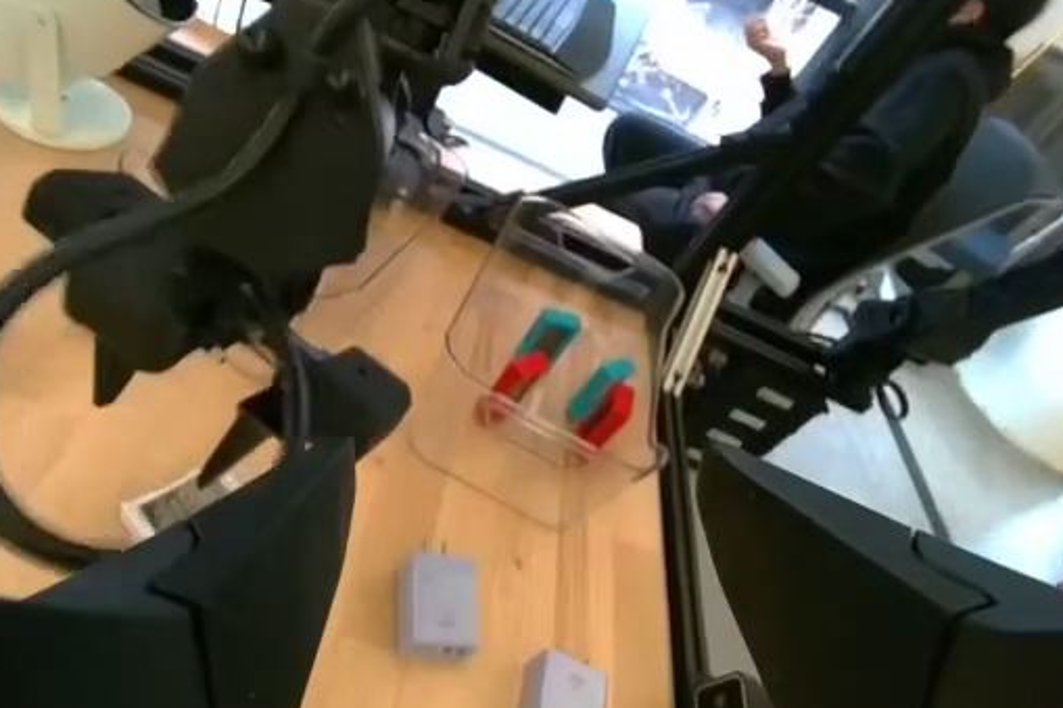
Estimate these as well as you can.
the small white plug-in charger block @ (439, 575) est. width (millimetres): 48
